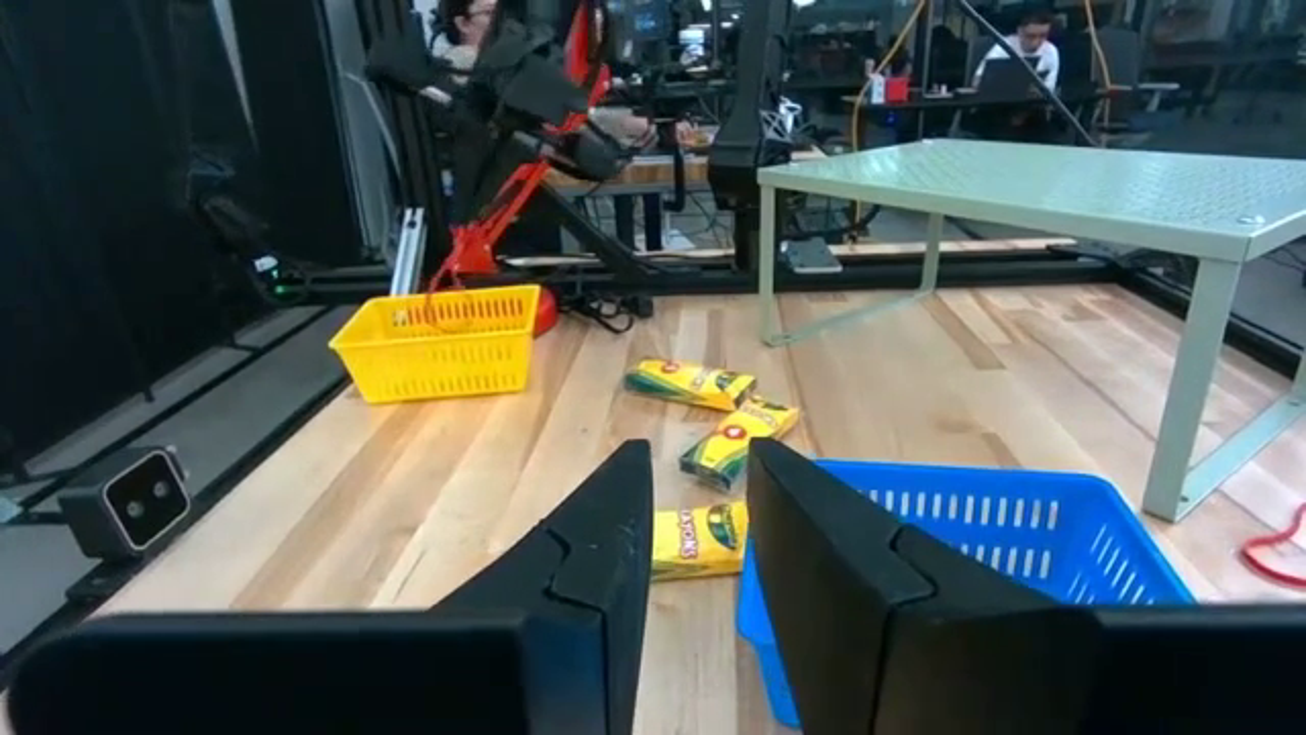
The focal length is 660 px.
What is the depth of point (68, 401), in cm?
235.6
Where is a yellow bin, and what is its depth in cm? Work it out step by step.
Position in the image: (437, 346)
Endpoints: (340, 353), (531, 337)
Apparent size = √((531 − 340)² + (353 − 337)²) = 192 px
Actual size ≈ 14.4 cm
Depth = focal length × actual size ÷ apparent size = 660 × 14.4 ÷ 192 = 49.5 cm
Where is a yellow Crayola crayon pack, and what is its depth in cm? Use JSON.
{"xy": [715, 460], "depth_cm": 39.4}
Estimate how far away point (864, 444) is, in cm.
43.3
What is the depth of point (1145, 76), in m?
3.380
